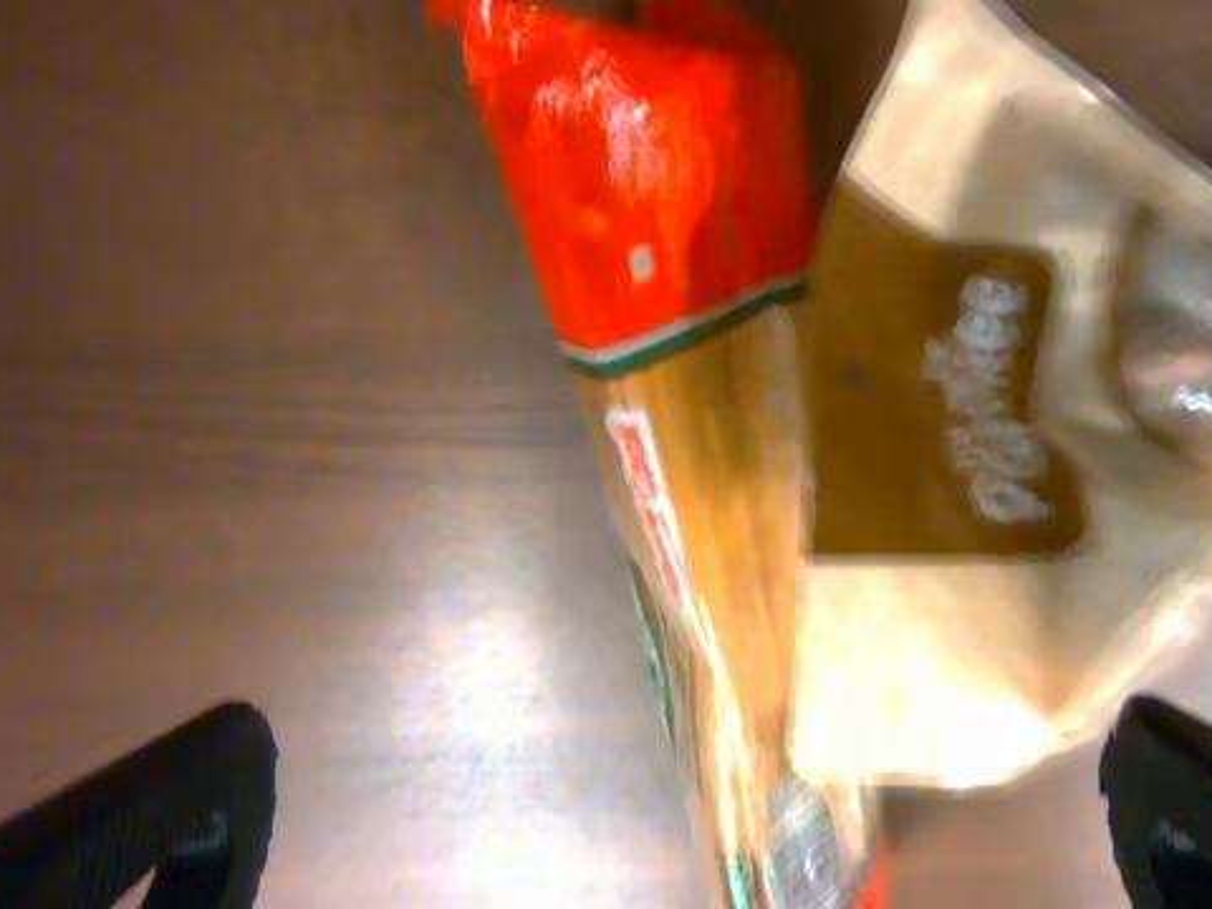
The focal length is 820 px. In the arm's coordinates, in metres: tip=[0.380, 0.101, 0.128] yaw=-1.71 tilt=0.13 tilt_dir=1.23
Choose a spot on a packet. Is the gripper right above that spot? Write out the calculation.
Packet: at (640, 117)
Going straight down, the gripper lands at: (764, 456)
Error right in the image ≈ -0.023 m
Error up in the image ≈ 0.064 m
Image right, in the arm's axes = (cos(yaw), sin(yaw)) = (cos(-1.71), sin(-1.71)) = (-0.139, -0.990)
Image up, in the arm's axes = (-sin(yaw), cos(yaw)) = (0.990, -0.139)
Move = error right × image right + error up × image up = -0.023 × (-0.139, -0.990) + 0.064 × (0.990, -0.139) = (0.067, 0.014) m
Target = tip + move = (0.380, 0.101) + (0.067, 0.014) = (0.447, 0.115) m
Distance to move = √(0.067² + 0.014²) = 0.068 m
Lined up (within 0.02 m)? 0.068 ≥ 0.02, so no
